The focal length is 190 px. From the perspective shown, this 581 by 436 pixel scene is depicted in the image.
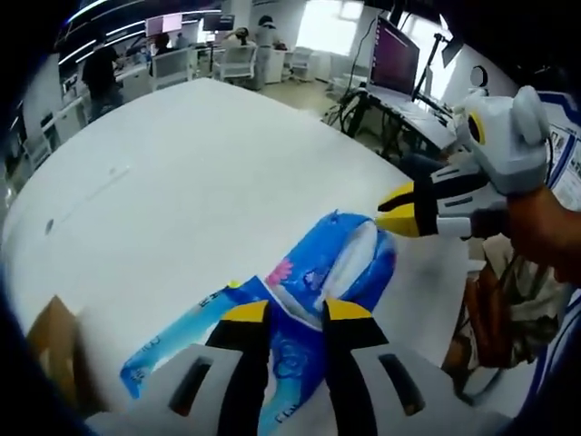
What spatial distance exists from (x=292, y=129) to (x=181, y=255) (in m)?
0.343

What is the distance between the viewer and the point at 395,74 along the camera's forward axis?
0.413 metres

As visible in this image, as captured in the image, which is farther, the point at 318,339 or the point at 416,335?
the point at 416,335

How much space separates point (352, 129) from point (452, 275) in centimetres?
62.7

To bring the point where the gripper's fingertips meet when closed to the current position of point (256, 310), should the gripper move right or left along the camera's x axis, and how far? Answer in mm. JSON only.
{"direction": "left", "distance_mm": 20}

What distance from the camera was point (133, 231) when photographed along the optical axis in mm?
182

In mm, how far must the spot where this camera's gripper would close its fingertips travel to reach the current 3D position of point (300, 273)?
26

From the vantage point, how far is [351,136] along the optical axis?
2.308 ft

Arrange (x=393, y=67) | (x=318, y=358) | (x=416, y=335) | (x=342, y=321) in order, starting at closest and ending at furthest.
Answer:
(x=342, y=321), (x=318, y=358), (x=416, y=335), (x=393, y=67)

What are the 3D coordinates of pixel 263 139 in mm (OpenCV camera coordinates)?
(-66, -150, 350)

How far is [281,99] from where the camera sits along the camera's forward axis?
2.594 meters

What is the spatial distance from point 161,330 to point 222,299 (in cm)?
9.0

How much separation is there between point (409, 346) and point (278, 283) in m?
0.179

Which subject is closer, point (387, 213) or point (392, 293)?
point (387, 213)

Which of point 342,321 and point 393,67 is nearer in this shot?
point 342,321

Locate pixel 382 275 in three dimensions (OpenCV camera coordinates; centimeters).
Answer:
(7.7, 5.3, 15.5)

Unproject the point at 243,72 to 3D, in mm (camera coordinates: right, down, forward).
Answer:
(-767, -2046, 2078)

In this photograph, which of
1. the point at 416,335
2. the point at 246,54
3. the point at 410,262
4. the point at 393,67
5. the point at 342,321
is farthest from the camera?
the point at 246,54

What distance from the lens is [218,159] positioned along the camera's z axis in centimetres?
29.2

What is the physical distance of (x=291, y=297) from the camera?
0.136 metres

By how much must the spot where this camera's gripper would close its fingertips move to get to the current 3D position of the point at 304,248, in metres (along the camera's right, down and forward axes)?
(0.009, -0.021, 0.049)

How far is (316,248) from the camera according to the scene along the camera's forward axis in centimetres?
16.8

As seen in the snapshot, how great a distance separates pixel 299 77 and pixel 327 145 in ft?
14.225

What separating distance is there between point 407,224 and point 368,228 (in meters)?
0.041

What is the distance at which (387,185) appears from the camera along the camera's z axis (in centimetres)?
33.2

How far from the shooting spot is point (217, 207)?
23.2 cm

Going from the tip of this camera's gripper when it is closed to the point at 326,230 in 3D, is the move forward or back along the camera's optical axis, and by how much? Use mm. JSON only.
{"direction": "forward", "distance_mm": 59}
